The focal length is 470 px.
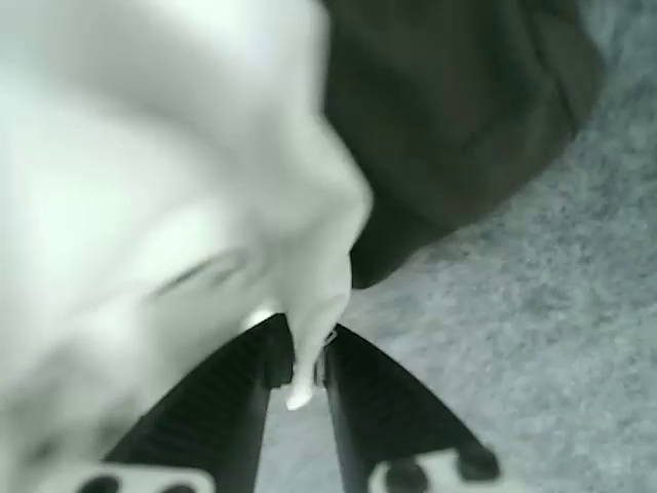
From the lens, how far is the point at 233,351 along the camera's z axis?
0.121 m

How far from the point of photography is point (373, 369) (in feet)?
0.376

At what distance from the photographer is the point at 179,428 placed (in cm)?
9.4

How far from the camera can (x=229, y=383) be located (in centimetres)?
11.0

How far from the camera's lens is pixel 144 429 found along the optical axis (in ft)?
0.304
